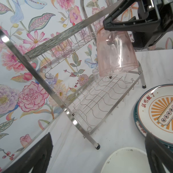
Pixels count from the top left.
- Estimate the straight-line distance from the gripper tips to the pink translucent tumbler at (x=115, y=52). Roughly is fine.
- Approximately 5 in
